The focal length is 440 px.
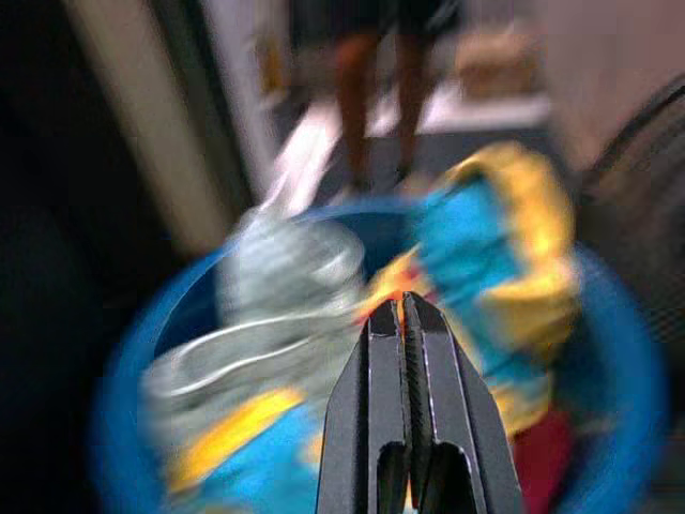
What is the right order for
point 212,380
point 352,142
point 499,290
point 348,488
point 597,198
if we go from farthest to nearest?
point 352,142 > point 597,198 > point 499,290 > point 212,380 > point 348,488

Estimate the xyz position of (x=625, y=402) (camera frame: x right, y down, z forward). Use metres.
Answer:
(0.145, 0.076, 0.228)

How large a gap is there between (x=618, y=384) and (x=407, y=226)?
0.208 metres

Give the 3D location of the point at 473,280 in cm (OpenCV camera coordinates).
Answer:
(9.3, 1.7, 32.0)

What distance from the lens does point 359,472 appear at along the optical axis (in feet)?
0.226

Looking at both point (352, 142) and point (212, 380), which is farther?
point (352, 142)

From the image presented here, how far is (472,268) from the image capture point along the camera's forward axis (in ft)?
1.062

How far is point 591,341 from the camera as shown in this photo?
280mm

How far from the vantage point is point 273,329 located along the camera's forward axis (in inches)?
10.78

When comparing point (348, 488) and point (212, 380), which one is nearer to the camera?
point (348, 488)

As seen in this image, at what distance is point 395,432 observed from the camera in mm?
71

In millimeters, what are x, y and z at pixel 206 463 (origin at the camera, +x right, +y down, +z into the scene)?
(-71, 104, 221)

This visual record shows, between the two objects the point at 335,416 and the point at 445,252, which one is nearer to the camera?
the point at 335,416

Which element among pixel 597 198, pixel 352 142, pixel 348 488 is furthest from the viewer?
pixel 352 142

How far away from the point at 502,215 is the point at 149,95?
0.918 meters

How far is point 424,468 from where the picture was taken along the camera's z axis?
0.237 ft

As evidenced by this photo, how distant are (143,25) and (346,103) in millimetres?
495

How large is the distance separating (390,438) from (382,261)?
34.9 cm

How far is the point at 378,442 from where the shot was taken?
7.0 centimetres

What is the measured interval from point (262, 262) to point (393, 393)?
0.800 feet

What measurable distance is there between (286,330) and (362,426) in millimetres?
209

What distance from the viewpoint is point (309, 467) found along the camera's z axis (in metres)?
0.219

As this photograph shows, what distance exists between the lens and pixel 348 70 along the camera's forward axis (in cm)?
109.0
